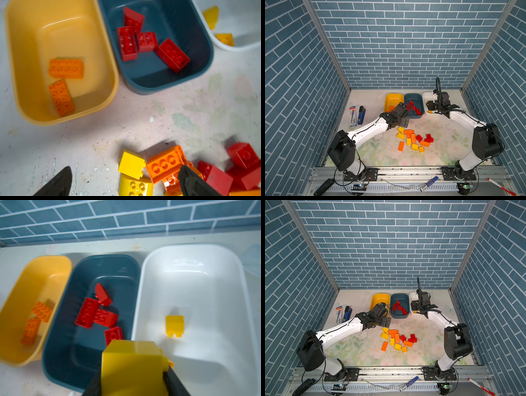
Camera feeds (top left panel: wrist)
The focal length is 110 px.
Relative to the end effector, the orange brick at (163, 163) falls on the right.
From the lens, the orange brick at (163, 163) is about 0.20 metres away.
